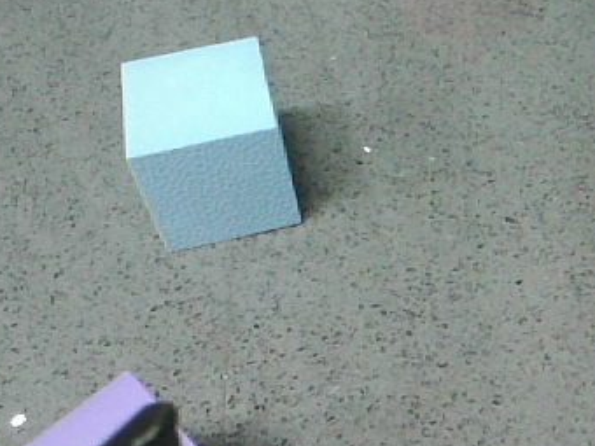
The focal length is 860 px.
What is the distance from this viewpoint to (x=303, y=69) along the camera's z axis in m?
0.458

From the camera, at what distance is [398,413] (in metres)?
0.316

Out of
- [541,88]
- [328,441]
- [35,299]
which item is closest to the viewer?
[328,441]

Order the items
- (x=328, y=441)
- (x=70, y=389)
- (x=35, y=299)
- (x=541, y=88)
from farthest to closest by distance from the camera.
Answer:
(x=541, y=88), (x=35, y=299), (x=70, y=389), (x=328, y=441)

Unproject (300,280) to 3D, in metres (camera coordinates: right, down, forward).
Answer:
(0.001, 0.024, 0.366)

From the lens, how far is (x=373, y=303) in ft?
1.150

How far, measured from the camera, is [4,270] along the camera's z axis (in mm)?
397

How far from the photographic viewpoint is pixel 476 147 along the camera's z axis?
398 millimetres

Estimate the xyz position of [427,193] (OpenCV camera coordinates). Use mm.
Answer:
(59, -13, 386)

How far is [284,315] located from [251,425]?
5.0 cm

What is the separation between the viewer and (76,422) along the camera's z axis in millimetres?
267

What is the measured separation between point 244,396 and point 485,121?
0.580ft

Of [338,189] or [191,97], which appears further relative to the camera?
[338,189]

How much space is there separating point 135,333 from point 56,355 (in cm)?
3.2

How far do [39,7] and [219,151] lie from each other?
0.241 metres

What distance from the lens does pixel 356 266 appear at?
365 mm

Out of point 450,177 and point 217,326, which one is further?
point 450,177

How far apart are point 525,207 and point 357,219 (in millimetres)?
74

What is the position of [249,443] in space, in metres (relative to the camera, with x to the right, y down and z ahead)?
(-0.017, 0.081, 0.320)

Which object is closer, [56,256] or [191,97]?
[191,97]

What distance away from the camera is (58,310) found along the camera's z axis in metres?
0.377

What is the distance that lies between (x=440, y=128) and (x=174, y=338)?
6.28 inches

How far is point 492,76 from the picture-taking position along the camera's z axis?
0.429m
